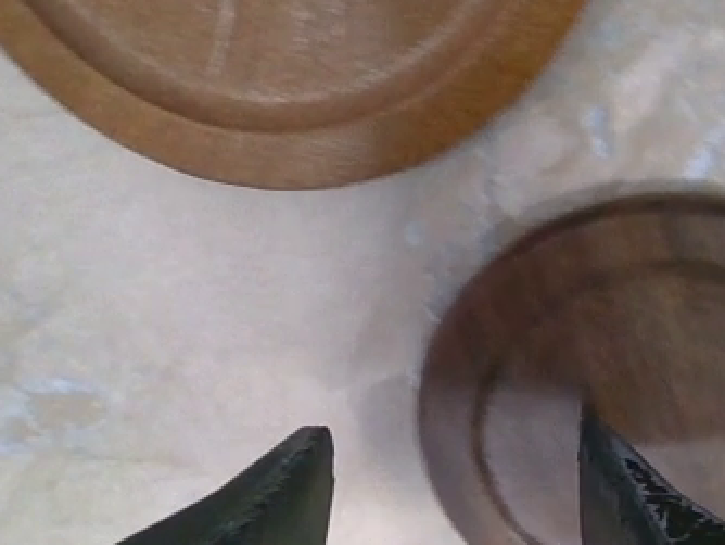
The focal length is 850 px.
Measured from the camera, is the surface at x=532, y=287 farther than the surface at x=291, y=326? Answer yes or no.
no
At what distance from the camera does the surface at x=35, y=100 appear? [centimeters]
15.9
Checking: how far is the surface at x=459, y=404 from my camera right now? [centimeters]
15.3
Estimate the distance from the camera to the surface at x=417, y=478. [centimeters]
16.9
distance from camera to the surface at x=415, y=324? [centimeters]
15.5
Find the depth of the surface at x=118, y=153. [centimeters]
15.9
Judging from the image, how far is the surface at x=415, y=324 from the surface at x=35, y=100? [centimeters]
7.7
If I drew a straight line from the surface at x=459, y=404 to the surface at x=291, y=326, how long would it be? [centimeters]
3.5
